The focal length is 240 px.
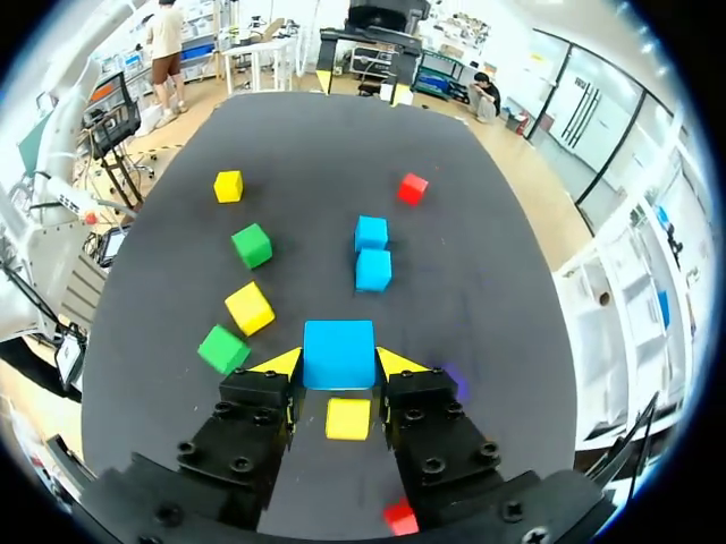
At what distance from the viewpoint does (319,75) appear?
24.1cm

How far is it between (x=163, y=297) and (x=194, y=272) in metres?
0.048

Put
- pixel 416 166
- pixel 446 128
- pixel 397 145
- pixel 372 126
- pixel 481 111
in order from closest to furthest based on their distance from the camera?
pixel 416 166
pixel 397 145
pixel 372 126
pixel 446 128
pixel 481 111

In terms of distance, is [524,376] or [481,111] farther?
[481,111]

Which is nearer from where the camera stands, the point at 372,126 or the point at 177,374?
the point at 177,374

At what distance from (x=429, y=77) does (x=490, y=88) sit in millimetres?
1041

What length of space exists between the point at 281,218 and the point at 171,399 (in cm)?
24.1

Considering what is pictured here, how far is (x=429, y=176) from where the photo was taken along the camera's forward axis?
0.370 m

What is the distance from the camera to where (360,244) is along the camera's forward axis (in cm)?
25.4

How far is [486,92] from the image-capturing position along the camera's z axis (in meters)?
2.425

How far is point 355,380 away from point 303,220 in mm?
227

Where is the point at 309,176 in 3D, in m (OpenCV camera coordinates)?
(-0.055, -0.127, 0.329)

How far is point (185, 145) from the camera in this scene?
35.3 centimetres

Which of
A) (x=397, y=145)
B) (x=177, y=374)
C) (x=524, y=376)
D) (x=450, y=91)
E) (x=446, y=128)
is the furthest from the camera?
(x=450, y=91)

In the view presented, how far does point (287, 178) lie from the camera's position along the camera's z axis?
0.320 meters

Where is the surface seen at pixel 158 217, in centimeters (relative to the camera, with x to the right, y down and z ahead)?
(-27.0, -6.7, 25.9)

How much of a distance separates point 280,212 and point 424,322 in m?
0.212

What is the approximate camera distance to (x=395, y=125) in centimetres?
46.0

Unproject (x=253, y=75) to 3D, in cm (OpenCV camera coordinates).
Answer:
(-104.2, -210.2, 189.2)

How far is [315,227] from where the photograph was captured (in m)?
0.281

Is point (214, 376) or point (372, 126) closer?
point (214, 376)

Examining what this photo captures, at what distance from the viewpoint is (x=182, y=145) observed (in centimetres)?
154.5

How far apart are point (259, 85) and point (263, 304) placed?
296.2cm
